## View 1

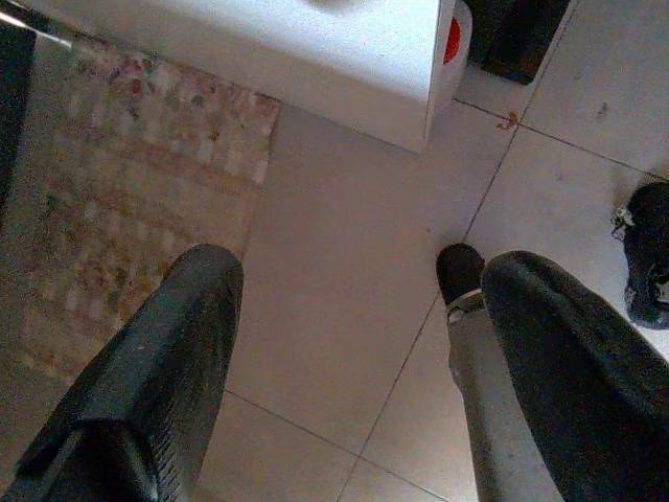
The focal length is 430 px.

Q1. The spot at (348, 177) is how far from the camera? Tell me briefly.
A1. Looks like 62.3 cm.

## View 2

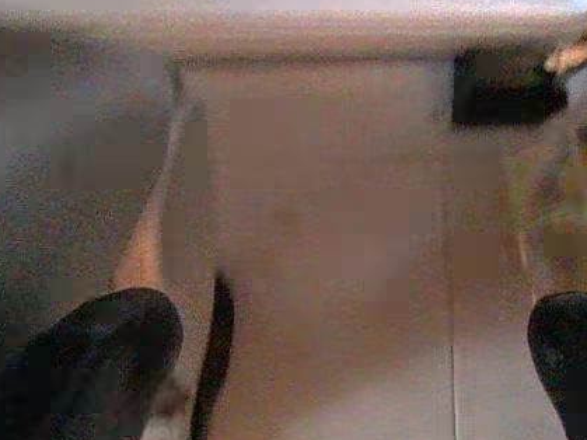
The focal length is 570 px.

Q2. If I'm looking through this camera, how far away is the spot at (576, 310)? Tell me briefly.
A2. 8.6 cm or so.

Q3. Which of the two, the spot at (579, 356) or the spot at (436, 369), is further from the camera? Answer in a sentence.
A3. The spot at (436, 369) is farther.

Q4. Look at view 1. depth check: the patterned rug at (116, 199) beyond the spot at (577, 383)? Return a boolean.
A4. True

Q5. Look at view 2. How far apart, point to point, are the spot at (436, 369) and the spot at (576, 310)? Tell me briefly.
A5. ~45.9 cm

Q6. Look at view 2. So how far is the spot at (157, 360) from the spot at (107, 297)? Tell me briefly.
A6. Around 1.3 cm, point to point.

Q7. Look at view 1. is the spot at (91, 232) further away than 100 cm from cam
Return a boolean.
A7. False

